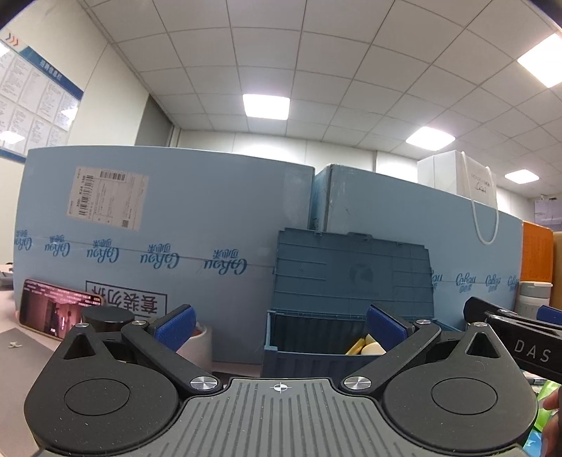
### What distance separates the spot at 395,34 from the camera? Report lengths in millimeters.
1456 mm

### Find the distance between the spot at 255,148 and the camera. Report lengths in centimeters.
399.2 cm

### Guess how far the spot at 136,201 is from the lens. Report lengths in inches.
11.8 in

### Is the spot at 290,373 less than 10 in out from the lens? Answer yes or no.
Yes

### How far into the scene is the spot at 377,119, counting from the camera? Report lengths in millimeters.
3014 mm

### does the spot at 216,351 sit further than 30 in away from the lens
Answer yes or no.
No

